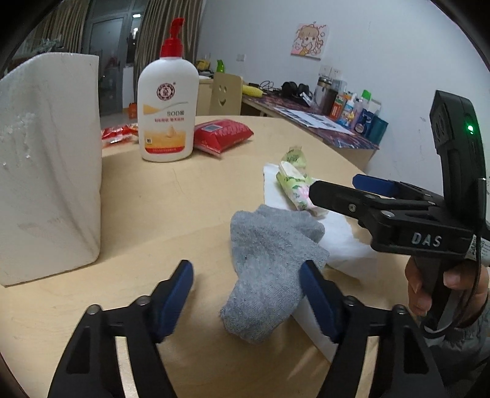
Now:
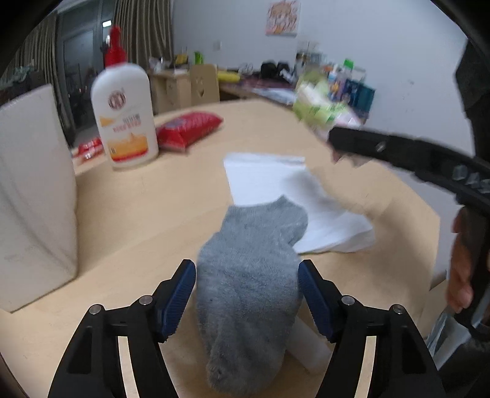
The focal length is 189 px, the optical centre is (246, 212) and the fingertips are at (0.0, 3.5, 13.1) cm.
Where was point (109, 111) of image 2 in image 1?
[155, 100]
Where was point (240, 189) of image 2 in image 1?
[273, 200]
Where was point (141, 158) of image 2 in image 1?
[175, 154]
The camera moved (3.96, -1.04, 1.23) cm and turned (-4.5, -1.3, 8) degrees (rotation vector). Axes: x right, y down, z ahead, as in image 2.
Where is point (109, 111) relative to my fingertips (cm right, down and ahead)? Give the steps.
Same point in image 1: (155, 100)
Lens distortion: too large to triangulate
Depth by eye ≈ 15.4 cm
Right of the camera ≈ -16.2 cm
Down from the camera ≈ -12.0 cm
Offset = (right, down, depth) - fingertips = (-16.2, -12.0, 15.4) - (0.0, 3.5, 13.1) = (-16.2, -15.5, 2.3) cm
Between the fingers? no
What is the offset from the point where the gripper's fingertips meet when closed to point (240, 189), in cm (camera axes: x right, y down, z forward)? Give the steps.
Same point in image 1: (273, 200)
Lens distortion: small
With the camera's turn undone = (273, 200) rotated by (4.5, 1.3, -8) degrees = (275, 181)
Shift in x = 275 - 240 = 35 px
Pixels from centre = 275 - 246 = 29 px
Depth = (focal length × move right - pixels from centre × move ahead) / shift = (189 × 3.96 - 29 × 1.23) / 35 = (748.44 - 35.67) / 35 = 712.77 / 35 = 20.4 cm
Right of the camera = (x - centre x) × depth / focal length = (240 - 246) × 20.4 / 189 = -0.6 cm
Down from the camera = (y - centre y) × depth / focal length = (189 - 212) × 20.4 / 189 = -2.5 cm
Offset = (right, down, depth) - fingertips = (-0.6, -2.5, 20.4) - (0.0, 3.5, 13.1) = (-0.6, -6.0, 7.3) cm
Between the fingers? no
